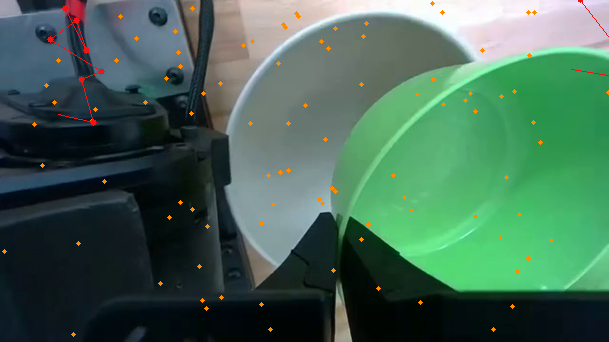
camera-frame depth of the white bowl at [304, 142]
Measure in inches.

8.4

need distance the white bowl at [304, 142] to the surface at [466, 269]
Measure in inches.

4.9

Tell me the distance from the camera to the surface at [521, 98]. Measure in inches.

5.0

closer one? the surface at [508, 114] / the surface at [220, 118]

surface at [508, 114]

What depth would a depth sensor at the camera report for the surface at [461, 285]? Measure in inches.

5.6

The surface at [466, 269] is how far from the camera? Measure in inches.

5.8

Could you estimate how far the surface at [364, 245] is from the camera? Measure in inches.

3.1

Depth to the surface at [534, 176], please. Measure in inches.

5.8

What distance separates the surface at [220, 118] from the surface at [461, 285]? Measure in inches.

6.6

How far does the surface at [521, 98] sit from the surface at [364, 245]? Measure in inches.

4.0

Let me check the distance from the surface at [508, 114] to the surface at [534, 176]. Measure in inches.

1.4

